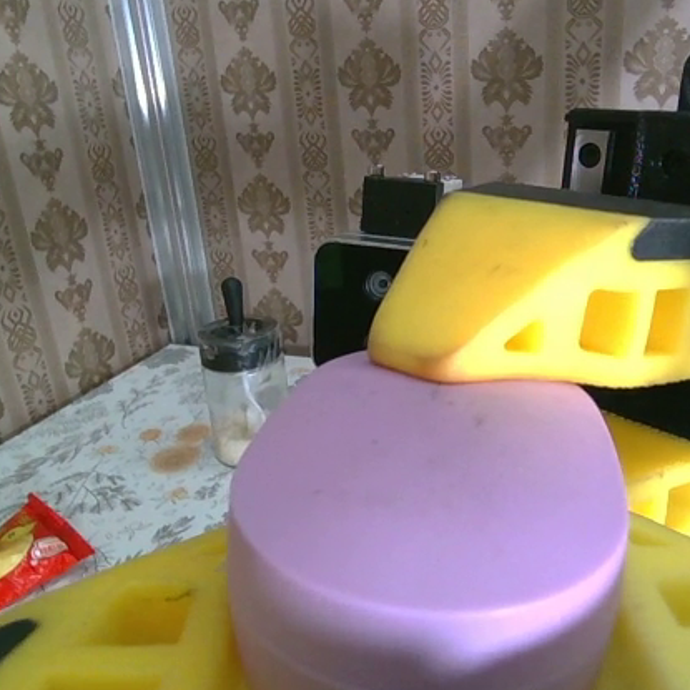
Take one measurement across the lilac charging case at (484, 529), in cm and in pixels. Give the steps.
True size ≈ 3.6 cm
Edges: (228, 529), (625, 529)
Size in pixels = 625 − 228 = 397 px
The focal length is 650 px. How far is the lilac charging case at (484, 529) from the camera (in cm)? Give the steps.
Distance = focal length × true size / size in pixels = 650 × 3.6 / 397 = 5.9 cm
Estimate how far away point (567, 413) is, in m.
0.078
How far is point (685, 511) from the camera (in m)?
0.112
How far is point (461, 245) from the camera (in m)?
0.094
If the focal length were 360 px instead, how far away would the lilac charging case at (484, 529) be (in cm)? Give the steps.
Distance = focal length × true size / size in pixels = 360 × 3.6 / 397 = 3.3 cm
